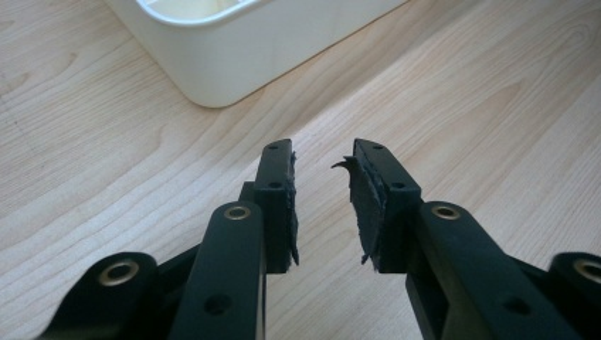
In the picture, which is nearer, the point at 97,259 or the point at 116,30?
the point at 97,259

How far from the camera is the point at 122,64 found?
0.224 metres

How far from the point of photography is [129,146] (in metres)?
0.196

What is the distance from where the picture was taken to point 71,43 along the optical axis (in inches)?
9.00

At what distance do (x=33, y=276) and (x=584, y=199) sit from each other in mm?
336

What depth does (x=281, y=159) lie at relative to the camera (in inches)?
3.86

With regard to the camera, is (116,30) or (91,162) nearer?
(91,162)

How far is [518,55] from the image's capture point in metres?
0.263

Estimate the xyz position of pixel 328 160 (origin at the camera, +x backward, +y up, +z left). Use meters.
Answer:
(-0.203, 0.006, -0.018)

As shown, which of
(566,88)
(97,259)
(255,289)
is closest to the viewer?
(255,289)

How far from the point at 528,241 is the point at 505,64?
0.502 feet

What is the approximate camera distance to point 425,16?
0.904ft

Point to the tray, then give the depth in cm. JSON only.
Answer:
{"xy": [234, 64], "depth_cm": 17.9}

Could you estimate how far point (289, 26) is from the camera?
186mm

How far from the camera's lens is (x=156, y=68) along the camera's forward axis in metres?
0.225

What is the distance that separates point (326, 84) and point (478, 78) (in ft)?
0.411

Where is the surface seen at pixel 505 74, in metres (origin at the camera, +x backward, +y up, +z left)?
(-0.251, 0.079, -0.168)

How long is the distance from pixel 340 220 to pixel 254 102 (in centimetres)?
10.2
